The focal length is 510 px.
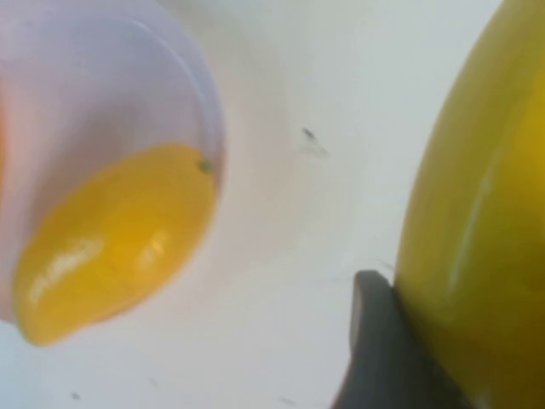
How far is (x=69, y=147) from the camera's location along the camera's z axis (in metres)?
0.295

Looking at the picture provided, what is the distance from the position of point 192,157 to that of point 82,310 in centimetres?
8.8

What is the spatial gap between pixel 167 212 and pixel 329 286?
96mm

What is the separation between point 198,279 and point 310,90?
0.389ft

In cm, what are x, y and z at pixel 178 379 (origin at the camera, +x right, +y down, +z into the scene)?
(-5.1, 9.0, 28.5)

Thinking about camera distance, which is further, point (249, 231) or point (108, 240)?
point (249, 231)

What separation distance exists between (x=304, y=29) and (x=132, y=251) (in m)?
0.147

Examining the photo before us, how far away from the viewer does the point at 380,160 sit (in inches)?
10.61

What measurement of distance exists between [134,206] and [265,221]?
0.077m

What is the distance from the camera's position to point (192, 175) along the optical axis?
24.8 cm

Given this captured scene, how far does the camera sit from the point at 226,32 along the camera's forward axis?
0.923 feet

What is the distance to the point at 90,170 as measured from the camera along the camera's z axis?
0.293 meters

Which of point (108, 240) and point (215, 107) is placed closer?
point (108, 240)

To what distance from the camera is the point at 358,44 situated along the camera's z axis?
0.270 meters

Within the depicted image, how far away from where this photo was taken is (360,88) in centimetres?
26.9

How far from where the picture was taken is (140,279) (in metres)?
0.228

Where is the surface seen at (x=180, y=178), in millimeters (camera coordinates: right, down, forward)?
(-42, -17, 242)

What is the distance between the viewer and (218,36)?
11.11 inches

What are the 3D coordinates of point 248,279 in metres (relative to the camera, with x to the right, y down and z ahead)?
(-0.012, 0.035, 0.280)

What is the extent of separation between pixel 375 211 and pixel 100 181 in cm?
13.8
